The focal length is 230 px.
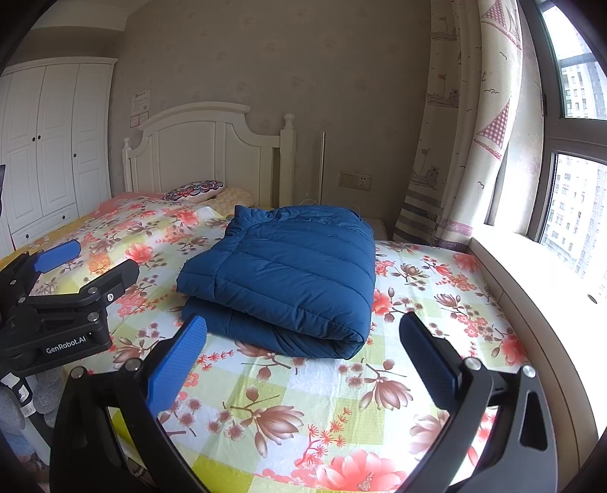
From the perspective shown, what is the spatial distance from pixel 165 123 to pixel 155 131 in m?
0.133

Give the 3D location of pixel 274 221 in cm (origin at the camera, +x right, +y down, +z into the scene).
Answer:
(-4.8, -4.8, 40.3)

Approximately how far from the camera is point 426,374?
0.252 feet

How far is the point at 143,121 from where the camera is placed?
136.8 centimetres

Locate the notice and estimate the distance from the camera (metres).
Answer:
[140, 103], 1.309 metres

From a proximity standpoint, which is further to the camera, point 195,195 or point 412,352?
point 195,195

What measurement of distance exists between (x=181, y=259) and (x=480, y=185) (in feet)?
2.435

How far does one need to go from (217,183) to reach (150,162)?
803mm

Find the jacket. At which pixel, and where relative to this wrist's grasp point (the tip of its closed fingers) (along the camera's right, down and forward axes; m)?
[281,277], offset (-0.025, -0.005, 0.137)

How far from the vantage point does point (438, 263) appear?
51.9cm

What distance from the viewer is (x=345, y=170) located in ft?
3.986

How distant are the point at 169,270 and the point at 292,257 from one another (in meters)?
0.300

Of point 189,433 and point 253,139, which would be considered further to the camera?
point 253,139

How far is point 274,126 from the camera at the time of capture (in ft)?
3.942

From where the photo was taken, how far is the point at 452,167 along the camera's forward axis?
2.074 feet

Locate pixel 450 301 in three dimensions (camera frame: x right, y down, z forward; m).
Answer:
(0.287, 0.100, 0.383)

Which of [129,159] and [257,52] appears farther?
[129,159]

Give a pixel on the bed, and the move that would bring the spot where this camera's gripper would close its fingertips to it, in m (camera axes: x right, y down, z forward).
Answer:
(304, 410), offset (0.001, 0.137, 0.081)

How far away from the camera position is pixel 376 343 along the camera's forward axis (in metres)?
0.301

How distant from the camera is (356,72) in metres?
0.976
